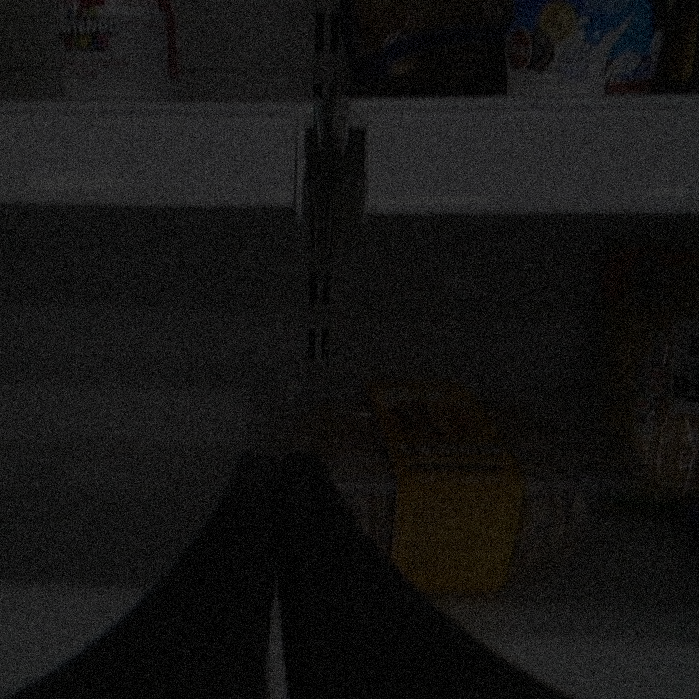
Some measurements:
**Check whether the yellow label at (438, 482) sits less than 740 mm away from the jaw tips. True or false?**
True

